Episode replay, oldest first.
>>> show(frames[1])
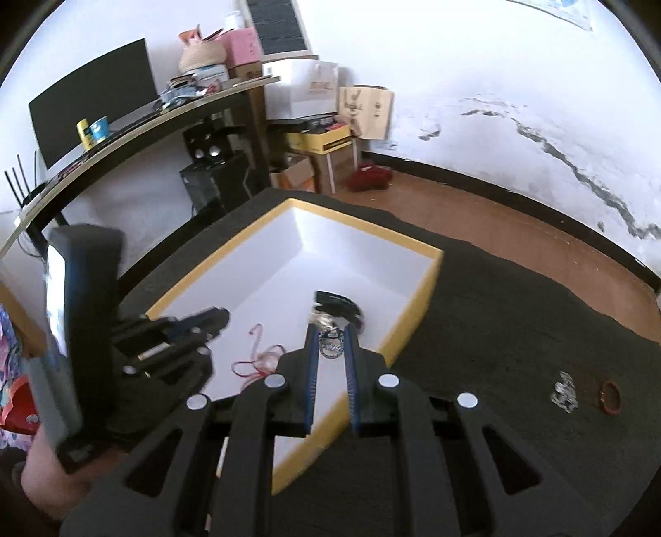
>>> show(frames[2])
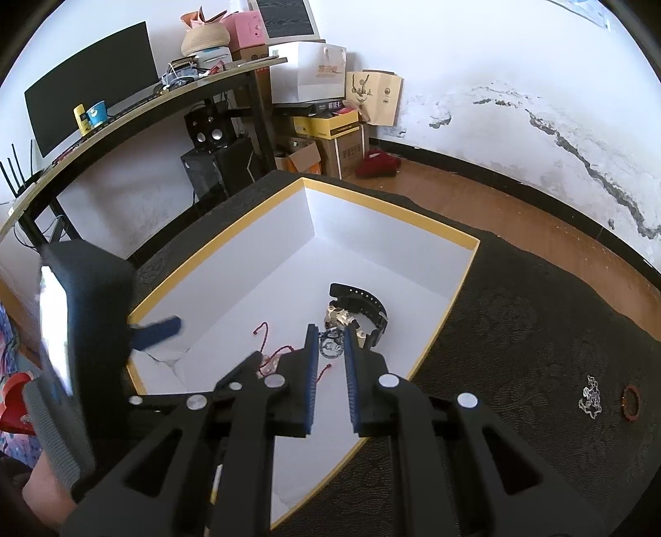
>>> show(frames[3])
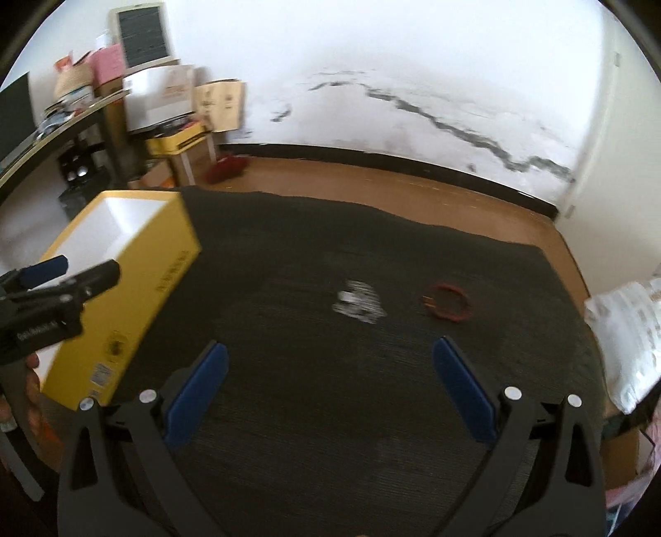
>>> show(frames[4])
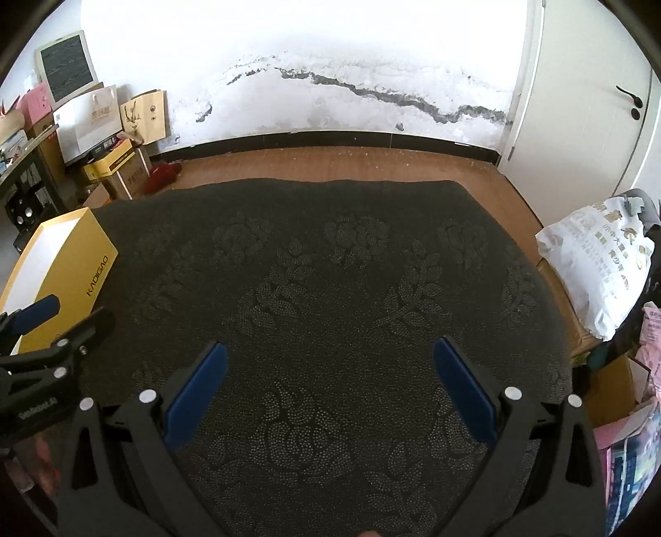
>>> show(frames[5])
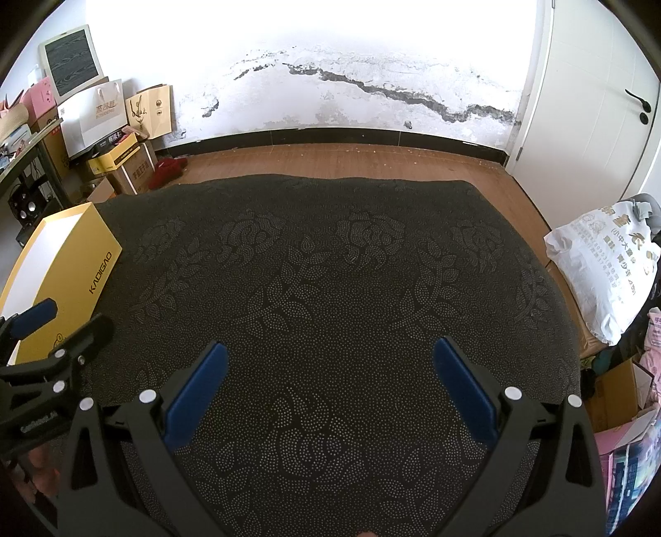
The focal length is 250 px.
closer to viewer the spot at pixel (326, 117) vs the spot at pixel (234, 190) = The spot at pixel (234, 190)
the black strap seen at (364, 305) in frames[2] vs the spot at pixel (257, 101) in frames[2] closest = The black strap seen at (364, 305) in frames[2]
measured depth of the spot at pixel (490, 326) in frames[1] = 12.1 inches
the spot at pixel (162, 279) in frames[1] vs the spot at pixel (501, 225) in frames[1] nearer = The spot at pixel (162, 279) in frames[1]
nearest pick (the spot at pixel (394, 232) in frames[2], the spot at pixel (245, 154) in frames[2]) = The spot at pixel (394, 232) in frames[2]
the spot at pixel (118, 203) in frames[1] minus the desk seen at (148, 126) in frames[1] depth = 15.7 inches
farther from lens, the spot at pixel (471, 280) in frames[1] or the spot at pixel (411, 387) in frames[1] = The spot at pixel (471, 280) in frames[1]
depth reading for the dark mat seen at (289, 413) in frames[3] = 8.7 inches
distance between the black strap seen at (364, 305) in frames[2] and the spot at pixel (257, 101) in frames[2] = 34.3 inches
